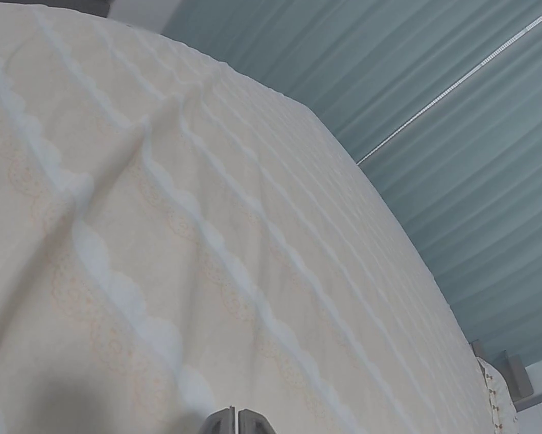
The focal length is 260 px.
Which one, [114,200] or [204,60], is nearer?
[114,200]

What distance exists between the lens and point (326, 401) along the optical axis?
16.1 cm

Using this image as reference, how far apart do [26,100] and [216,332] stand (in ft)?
0.667

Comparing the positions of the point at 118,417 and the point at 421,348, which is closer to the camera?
the point at 118,417

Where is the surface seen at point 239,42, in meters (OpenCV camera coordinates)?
(-0.168, -1.144, 1.622)

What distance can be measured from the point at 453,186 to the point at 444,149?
0.194 meters

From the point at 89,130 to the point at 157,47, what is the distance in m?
0.301

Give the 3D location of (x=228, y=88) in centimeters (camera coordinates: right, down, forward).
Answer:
(-7.1, -23.7, 47.1)

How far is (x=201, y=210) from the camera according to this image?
0.622 ft

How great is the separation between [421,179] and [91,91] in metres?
1.489

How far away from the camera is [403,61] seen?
1275 mm

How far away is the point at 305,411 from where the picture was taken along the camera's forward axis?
0.141m

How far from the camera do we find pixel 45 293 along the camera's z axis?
8.1 cm

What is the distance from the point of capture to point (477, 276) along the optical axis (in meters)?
1.297

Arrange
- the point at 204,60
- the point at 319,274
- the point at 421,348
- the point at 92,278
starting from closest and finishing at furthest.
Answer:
the point at 92,278 → the point at 319,274 → the point at 421,348 → the point at 204,60

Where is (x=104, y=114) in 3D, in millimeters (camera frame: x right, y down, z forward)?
(-127, -88, 186)

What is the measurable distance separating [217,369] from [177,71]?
0.388 metres

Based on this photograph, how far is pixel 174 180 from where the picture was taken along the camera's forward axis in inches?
7.51

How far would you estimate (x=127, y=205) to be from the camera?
14.3 centimetres

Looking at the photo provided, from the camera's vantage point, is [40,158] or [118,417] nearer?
[118,417]

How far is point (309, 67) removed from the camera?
147.0 centimetres

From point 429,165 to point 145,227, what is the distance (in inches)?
59.28

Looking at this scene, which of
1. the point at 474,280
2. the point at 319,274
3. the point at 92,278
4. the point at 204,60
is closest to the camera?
the point at 92,278
